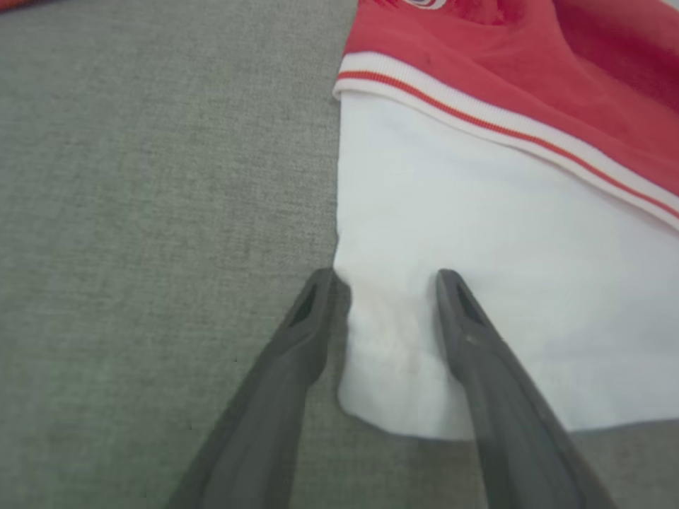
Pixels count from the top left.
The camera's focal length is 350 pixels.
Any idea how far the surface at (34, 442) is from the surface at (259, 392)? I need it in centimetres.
5.2
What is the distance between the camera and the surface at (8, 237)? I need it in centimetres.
9.5
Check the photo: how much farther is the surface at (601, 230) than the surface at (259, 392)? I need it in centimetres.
4.2
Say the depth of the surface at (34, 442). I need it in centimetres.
7.4
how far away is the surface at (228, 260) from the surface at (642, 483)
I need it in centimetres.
13.2
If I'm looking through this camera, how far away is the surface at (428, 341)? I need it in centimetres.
9.1
